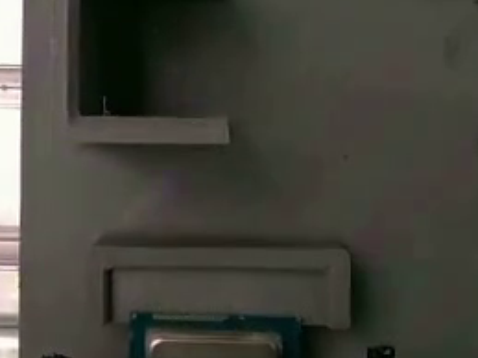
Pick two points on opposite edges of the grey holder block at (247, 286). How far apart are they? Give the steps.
Real span ≈ 5.6 cm
Opposite edges: (96, 284), (349, 288)
Apparent span = √((349 − 96)² + (288 − 284)²) = 253 px
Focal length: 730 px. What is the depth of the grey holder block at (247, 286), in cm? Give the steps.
Depth = focal length × real span / apparent span = 730 × 5.6 / 253 = 16.2 cm
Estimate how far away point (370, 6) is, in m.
0.173
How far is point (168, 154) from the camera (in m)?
0.173
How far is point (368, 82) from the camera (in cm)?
17.2
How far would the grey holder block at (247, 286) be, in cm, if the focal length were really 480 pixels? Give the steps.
Depth = focal length × real span / apparent span = 480 × 5.6 / 253 = 10.6 cm
